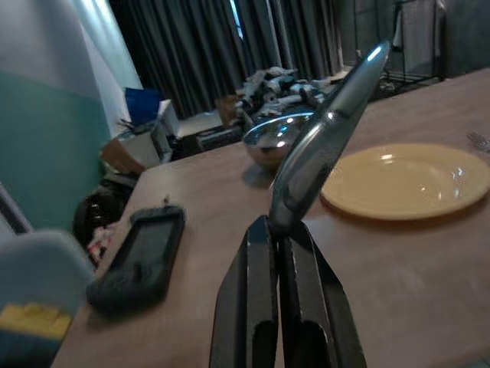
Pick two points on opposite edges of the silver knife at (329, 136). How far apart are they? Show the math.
Real span: about 1.3 cm
Edge pixels: (306, 123), (345, 145)
Apparent span = sqrt((345 - 306)^2 + (145 - 123)^2) = 45 px
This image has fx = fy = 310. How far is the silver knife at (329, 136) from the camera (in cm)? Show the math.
Distance from the camera = focal length * real span / apparent span = 310 * 1.3 / 45 = 9.0 cm
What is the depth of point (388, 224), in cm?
36.3
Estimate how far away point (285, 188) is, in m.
0.086
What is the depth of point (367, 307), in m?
0.274
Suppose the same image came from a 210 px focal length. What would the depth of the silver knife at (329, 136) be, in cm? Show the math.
Distance from the camera = focal length * real span / apparent span = 210 * 1.3 / 45 = 6.1 cm
